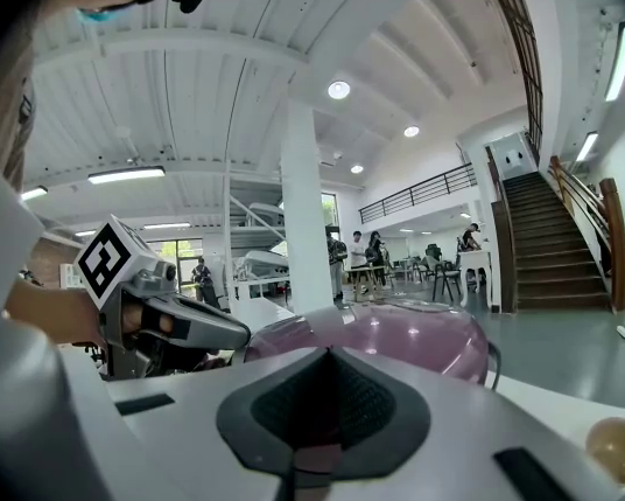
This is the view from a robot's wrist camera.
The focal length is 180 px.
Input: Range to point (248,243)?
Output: About 1952 mm.
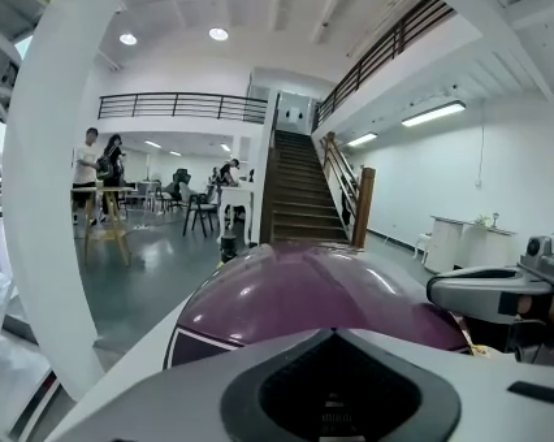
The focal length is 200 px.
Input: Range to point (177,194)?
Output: About 5122 mm.
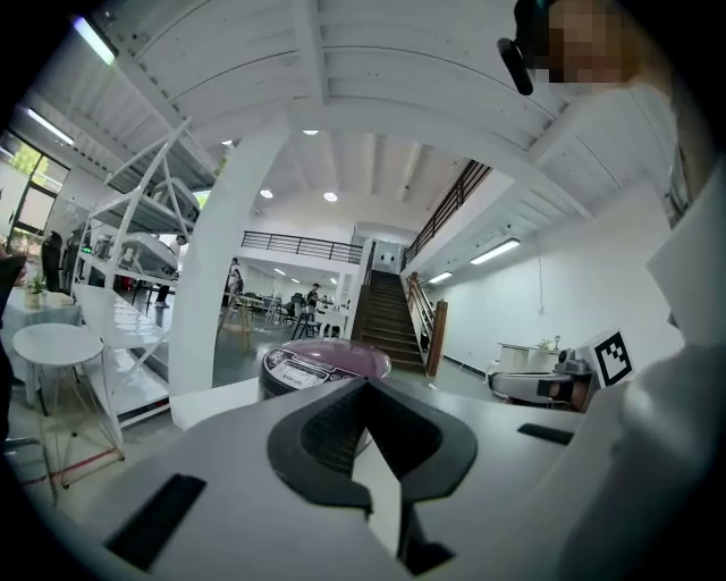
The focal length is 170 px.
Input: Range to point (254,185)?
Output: About 1089 mm.
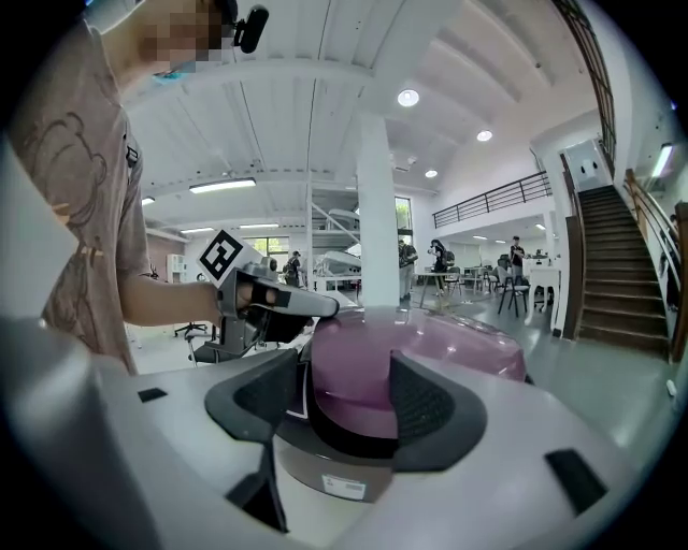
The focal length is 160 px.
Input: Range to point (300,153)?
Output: About 2149 mm.
